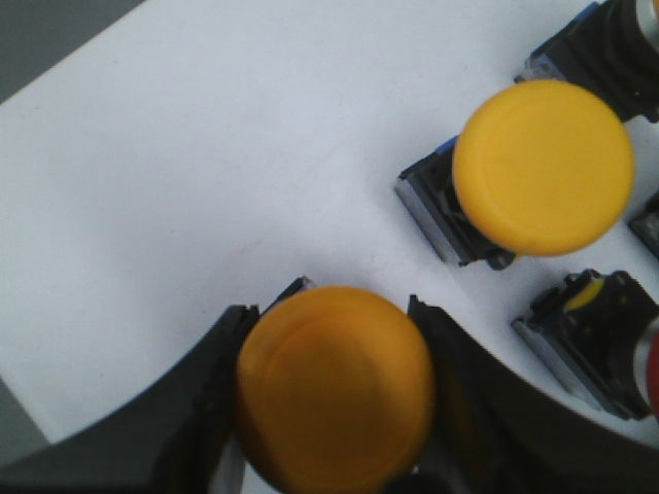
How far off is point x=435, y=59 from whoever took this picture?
18.8 cm
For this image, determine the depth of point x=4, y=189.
17.9 cm
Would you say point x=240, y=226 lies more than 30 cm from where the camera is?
no
